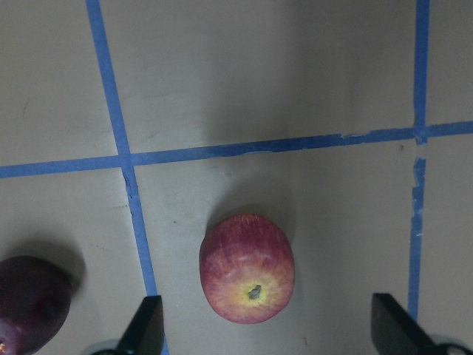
The separation between the fingertips and the dark purple apple at 35,288 measures 8in.
The straight-line distance between the gripper tips and the red apple at 245,257 is 3in.
